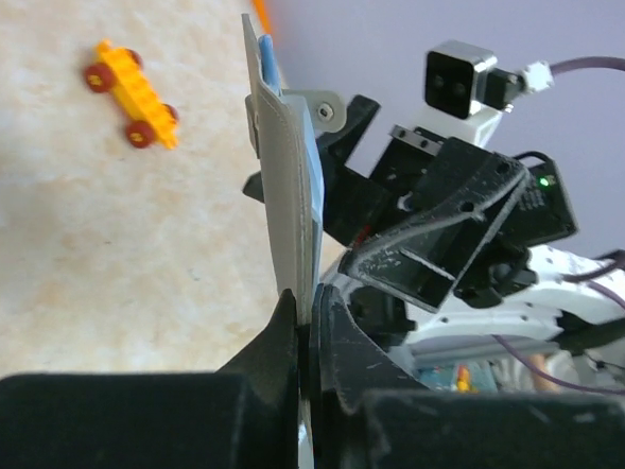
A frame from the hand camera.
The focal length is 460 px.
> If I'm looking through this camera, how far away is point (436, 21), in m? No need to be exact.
about 0.74 m
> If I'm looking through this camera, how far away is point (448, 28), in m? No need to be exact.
about 0.74 m
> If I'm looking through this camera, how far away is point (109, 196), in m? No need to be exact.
about 0.43 m
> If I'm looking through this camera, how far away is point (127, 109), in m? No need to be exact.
about 0.47 m
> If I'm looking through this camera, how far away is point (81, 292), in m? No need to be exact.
about 0.38 m
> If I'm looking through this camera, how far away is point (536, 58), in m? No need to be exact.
about 0.70 m
